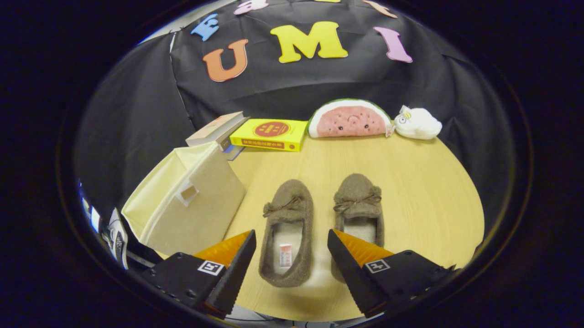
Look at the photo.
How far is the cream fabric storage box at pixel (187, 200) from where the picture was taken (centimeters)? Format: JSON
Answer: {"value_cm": 18.2}
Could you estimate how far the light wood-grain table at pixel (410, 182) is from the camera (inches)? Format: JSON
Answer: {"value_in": 11.2}
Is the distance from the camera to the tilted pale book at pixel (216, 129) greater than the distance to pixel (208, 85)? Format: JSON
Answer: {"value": false}
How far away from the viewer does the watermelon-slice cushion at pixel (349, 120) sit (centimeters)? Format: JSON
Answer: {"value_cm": 44.9}
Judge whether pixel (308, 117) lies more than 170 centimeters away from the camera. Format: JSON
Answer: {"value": false}
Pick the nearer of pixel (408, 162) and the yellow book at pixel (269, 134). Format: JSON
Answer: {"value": "pixel (408, 162)"}
